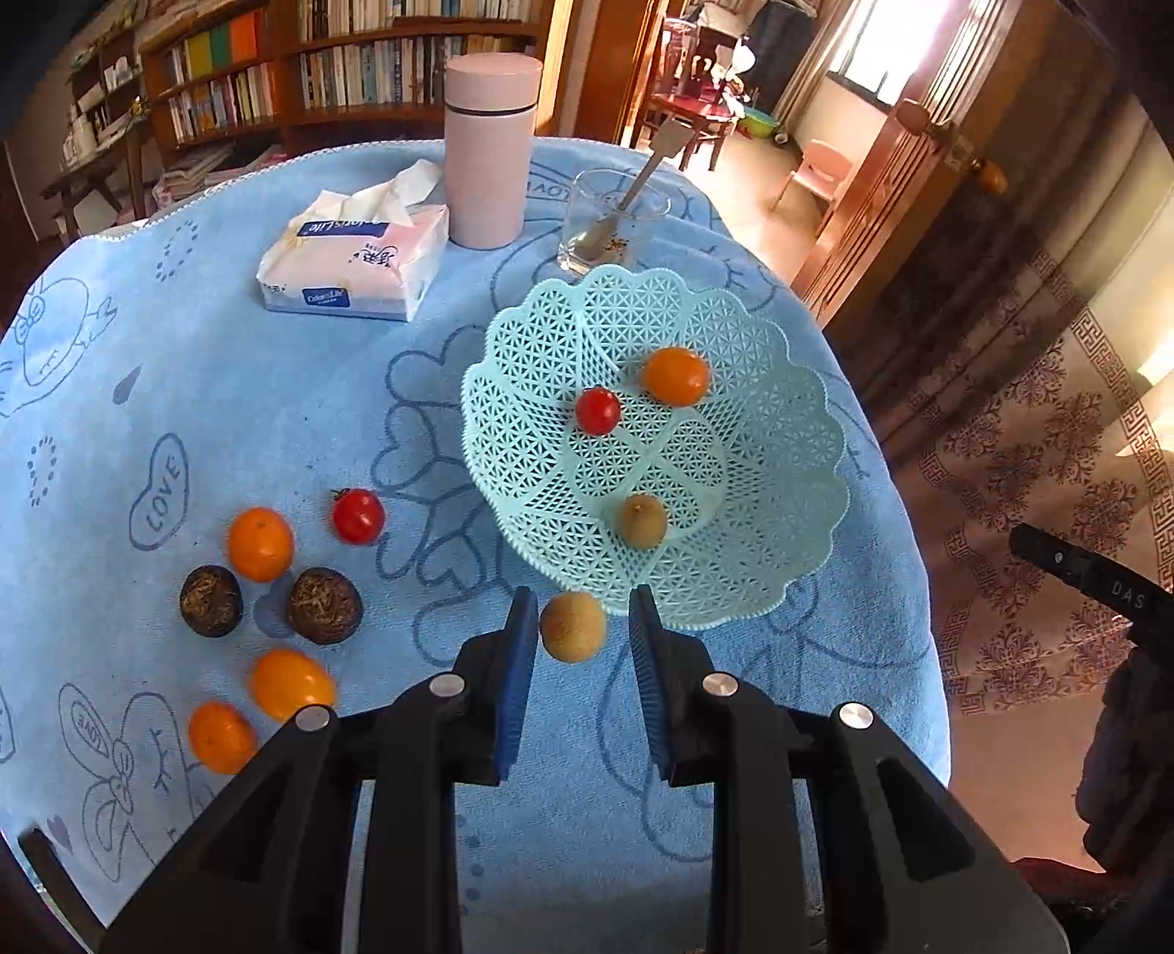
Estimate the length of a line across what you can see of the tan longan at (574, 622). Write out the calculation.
True size ~ 2.2 cm
Endpoints: (574, 592), (574, 663)
Size in the image = 663 - 592 = 71 px
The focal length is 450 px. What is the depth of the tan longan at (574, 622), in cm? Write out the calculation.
Distance = focal length * true size / size in the image = 450 * 2.2 / 71 = 13.9 cm
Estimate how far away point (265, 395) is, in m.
0.241
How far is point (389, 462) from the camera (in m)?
0.241
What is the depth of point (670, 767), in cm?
6.6
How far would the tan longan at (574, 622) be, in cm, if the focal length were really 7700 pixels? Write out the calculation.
Distance = focal length * true size / size in the image = 7700 * 2.2 / 71 = 238.6 cm
